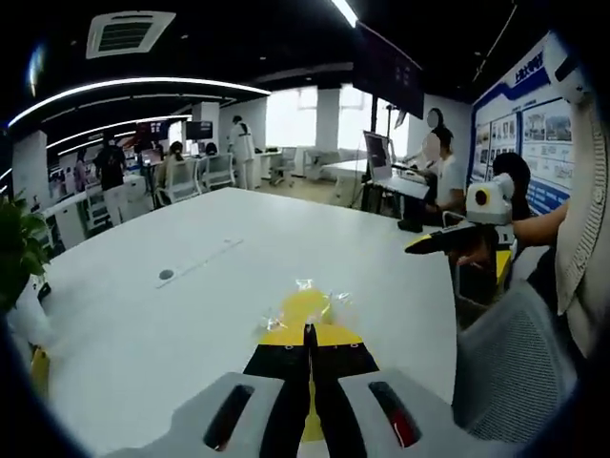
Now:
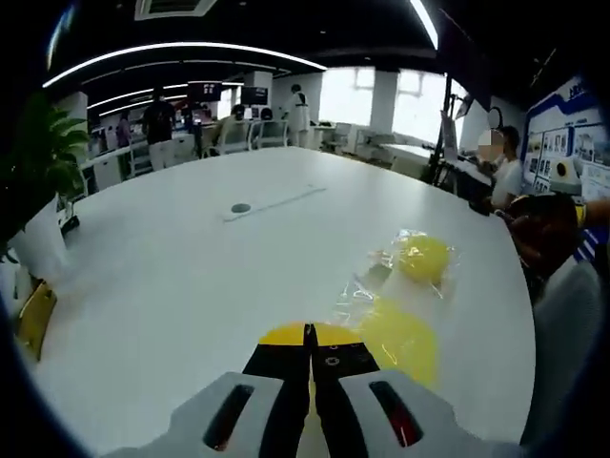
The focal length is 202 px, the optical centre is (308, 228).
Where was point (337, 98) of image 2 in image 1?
[283, 121]
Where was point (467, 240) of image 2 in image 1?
[381, 273]
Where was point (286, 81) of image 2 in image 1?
[232, 109]
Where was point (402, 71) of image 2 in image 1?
[344, 86]
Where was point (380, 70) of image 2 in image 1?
[322, 88]
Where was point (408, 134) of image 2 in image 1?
[354, 148]
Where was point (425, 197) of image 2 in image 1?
[346, 229]
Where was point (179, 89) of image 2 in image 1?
[130, 125]
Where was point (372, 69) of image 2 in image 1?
[314, 88]
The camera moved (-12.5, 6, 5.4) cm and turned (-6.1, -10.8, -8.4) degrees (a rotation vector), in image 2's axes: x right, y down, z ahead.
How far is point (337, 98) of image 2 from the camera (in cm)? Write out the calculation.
Same point in image 1: (283, 121)
Lens distortion: too large to triangulate
Estimated depth ≈ 471.2 cm
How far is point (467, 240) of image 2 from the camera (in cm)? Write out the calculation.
Same point in image 1: (381, 273)
Lens distortion: too large to triangulate
Estimated depth ≈ 35.1 cm
